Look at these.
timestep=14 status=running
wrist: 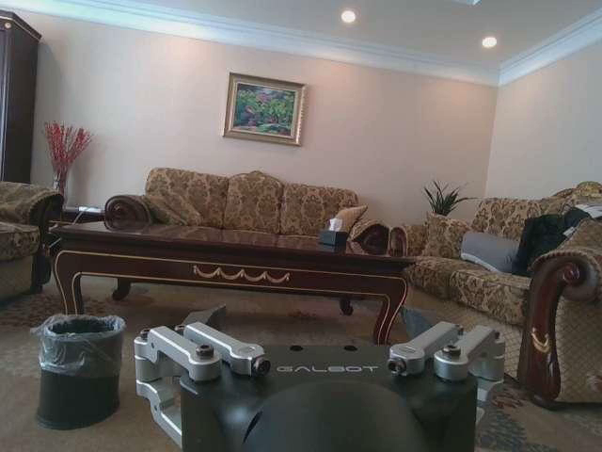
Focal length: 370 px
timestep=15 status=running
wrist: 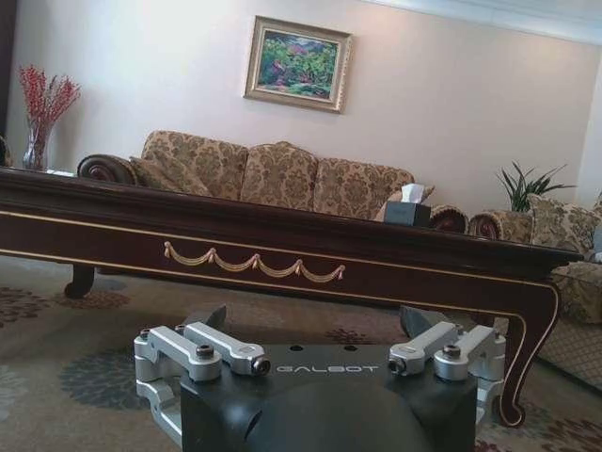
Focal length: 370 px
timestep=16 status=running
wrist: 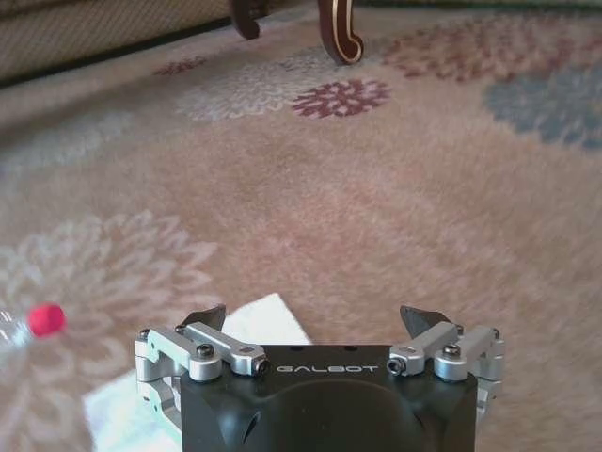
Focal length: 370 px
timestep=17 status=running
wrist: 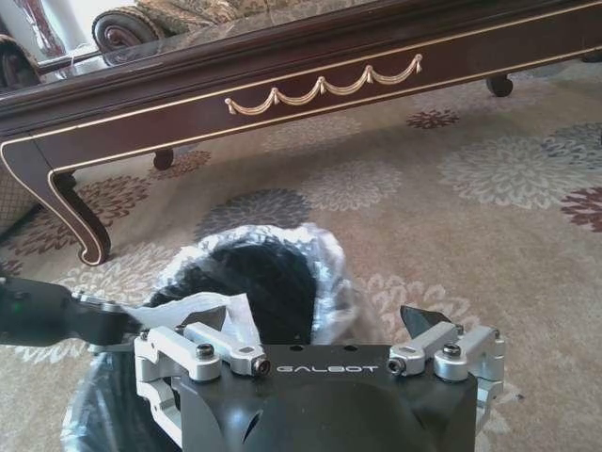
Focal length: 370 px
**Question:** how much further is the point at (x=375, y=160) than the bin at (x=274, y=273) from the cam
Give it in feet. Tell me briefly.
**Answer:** 3.2 feet behind.

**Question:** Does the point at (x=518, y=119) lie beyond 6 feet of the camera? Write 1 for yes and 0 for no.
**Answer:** 0

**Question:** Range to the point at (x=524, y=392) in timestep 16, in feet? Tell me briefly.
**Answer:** It's 0.9 feet away.

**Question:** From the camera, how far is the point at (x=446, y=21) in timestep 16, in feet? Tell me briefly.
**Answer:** Somewhere near 3.7 feet.

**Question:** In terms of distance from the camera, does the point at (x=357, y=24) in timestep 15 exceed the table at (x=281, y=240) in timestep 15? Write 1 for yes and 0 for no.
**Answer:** 1

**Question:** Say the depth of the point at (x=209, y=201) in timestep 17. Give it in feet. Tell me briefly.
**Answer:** That's 4.4 feet.

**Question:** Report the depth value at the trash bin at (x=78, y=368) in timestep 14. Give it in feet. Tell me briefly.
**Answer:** Depth: 3.4 feet.

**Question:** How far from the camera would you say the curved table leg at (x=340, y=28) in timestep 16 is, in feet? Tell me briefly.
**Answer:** The camera is 3.0 feet from the curved table leg at (x=340, y=28) in timestep 16.

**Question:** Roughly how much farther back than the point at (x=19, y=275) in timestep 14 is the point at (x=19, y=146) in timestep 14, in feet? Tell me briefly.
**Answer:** Looks like 4.1 feet.

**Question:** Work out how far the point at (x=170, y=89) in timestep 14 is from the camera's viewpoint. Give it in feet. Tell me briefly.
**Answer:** 12.2 feet.

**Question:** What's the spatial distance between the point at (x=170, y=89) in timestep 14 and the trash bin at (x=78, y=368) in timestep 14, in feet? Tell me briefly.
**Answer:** Somewhere around 10.7 feet.

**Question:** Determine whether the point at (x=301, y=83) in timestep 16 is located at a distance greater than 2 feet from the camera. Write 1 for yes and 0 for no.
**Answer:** 1

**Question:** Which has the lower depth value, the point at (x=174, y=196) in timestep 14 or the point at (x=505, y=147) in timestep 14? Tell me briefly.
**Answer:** Going with the point at (x=174, y=196) in timestep 14.

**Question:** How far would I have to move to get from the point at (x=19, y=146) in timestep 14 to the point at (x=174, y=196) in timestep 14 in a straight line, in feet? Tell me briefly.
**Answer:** Approximately 5.3 feet.

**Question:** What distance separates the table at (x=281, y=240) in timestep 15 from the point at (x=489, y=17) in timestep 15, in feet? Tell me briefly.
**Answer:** Around 10.9 feet, point to point.

